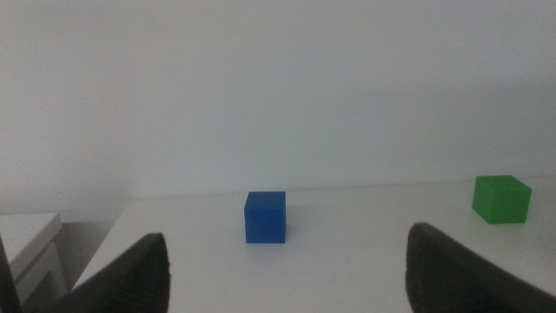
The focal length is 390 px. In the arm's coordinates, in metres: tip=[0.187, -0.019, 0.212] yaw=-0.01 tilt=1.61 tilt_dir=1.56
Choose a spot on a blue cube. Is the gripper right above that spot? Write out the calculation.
Blue cube: at (265, 203)
Where the gripper would land: below the picture
Offset right in the picture ≈ -0.024 m
Offset up in the picture ≈ 0.361 m
Picture right, in the arm's axes = (cos(yaw), sin(yaw)) = (cos(-0.01), sin(-0.01)) = (1.000, -0.010)
Picture up, in the arm's axes = (-sin(yaw), cos(yaw)) = (0.010, 1.000)
Move = offset right · picture right + offset up · picture up = -0.024 · (1.000, -0.010) + 0.361 · (0.010, 1.000) = (-0.020, 0.361) m
Goal = tip + move = (0.187, -0.019) + (-0.020, 0.361) = (0.167, 0.342) m
Distance to move = √((-0.020)² + 0.361²) = 0.362 m
Lined up (within 0.02 m)? 0.362 ≥ 0.02, so no
